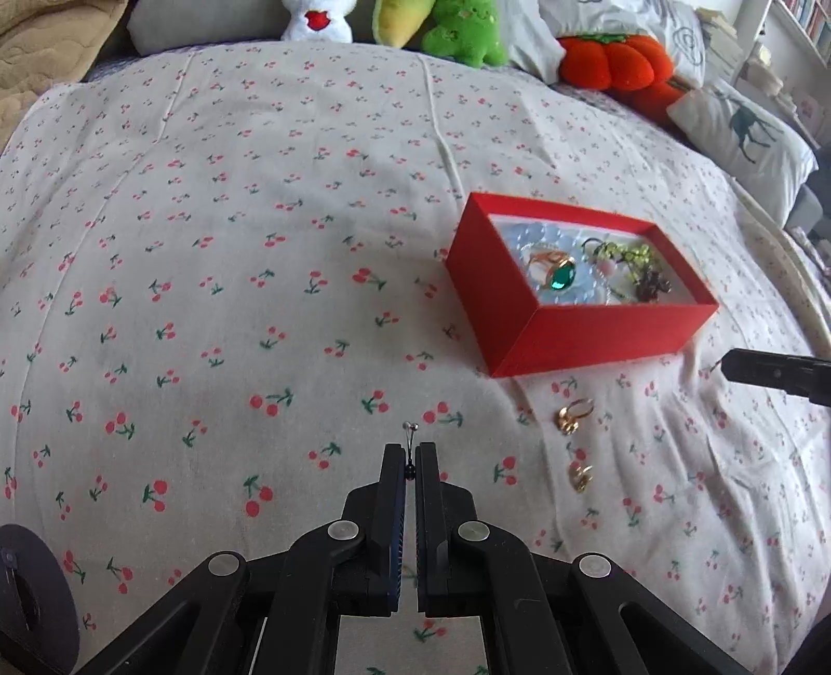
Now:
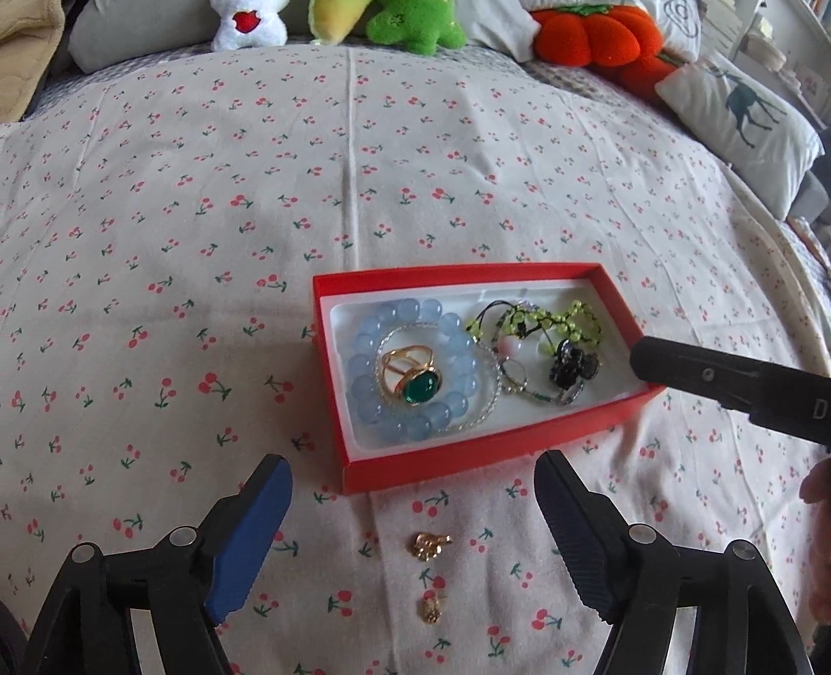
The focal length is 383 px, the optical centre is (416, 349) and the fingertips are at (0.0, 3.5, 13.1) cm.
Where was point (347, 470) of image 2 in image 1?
[533, 317]
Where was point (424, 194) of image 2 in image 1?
[507, 170]
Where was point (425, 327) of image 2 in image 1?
[548, 245]
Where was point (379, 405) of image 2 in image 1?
[538, 284]
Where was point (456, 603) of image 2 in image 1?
[596, 474]
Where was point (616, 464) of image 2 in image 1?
[683, 380]
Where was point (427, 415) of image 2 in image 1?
[574, 294]
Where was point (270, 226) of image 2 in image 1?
[389, 174]
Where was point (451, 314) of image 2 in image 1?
[566, 237]
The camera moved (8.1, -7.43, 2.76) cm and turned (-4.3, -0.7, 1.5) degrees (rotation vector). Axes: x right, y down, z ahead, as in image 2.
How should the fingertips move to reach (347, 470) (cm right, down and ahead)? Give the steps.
Match in image 1: (533, 317)
Lens distortion: small
Without the rotation = (533, 317) rotated by (4.3, 0.7, -1.5) degrees = (538, 284)
Shift in x = 538 - 347 = 191 px
Pixels from centre = 538 - 416 = 122 px
Depth = (focal length · move right - pixels from centre · move ahead) / shift = (383 · 8.1 - 122 · 2.76) / 191 = (3102.3 - 336.72) / 191 = 2765.58 / 191 = 14.5 cm
Right of the camera ≈ -2.7 cm
Down from the camera ≈ 4.8 cm
From the fingertips = (right, down, depth) - fingertips = (-2.7, 4.8, 14.5) - (0.0, 3.5, 13.1) = (-2.7, 1.3, 1.4) cm
Would the fingertips close on that exact spot? maybe
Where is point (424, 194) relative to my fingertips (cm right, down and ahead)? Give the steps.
Match in image 1: (507, 170)
Lens distortion: too large to triangulate
Depth ≈ 28.8 cm
Right of the camera ≈ 0.6 cm
Down from the camera ≈ -12.4 cm
From the fingertips = (right, down, depth) - fingertips = (0.6, -12.4, 28.8) - (0.0, 3.5, 13.1) = (0.6, -15.9, 15.7) cm
Would the fingertips close on that exact spot? no
